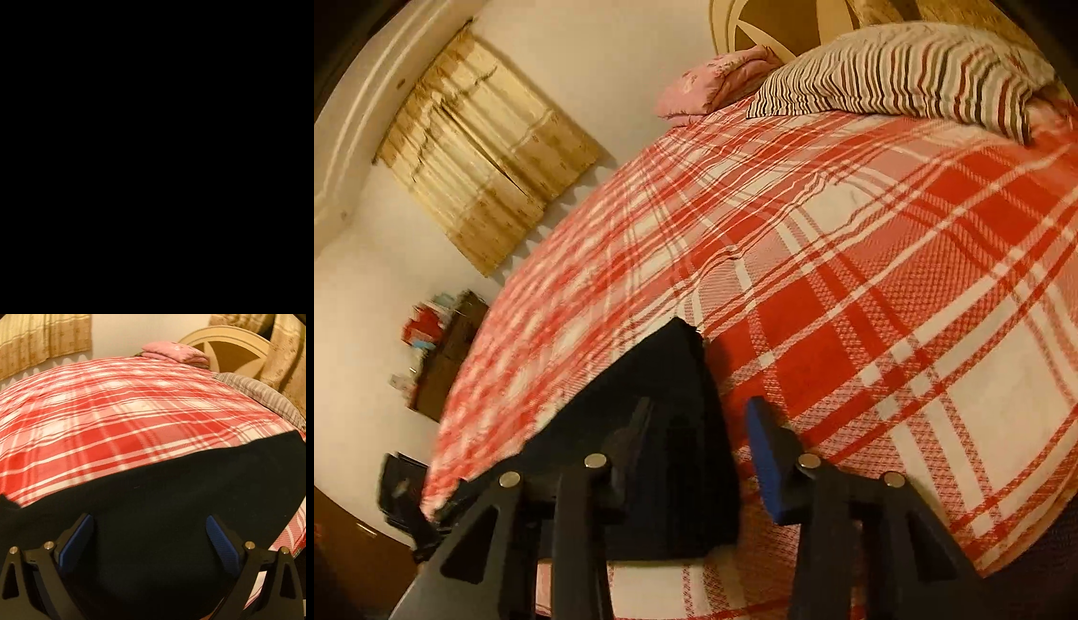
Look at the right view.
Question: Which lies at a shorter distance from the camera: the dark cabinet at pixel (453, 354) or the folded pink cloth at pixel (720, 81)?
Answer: The folded pink cloth

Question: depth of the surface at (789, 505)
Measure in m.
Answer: Around 0.063 m

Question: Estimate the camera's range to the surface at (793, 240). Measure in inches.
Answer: Around 7.1 in

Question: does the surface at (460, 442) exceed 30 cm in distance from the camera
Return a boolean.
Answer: True

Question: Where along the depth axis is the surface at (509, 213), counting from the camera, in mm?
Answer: Around 1928 mm

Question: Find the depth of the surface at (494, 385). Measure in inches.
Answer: Around 22.0 in

